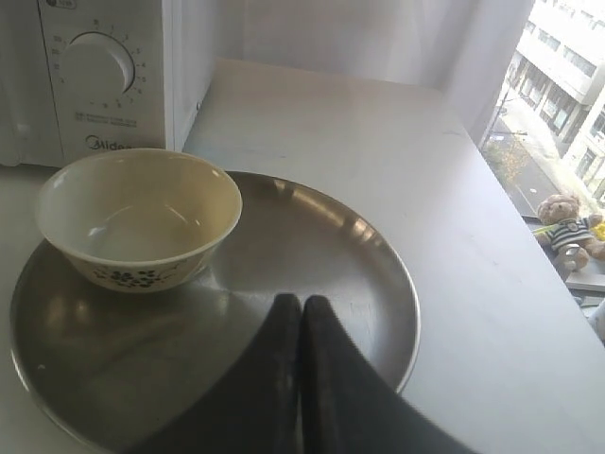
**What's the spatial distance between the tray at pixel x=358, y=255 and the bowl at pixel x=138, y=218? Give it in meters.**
0.180 m

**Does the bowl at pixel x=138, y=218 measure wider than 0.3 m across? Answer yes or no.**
no

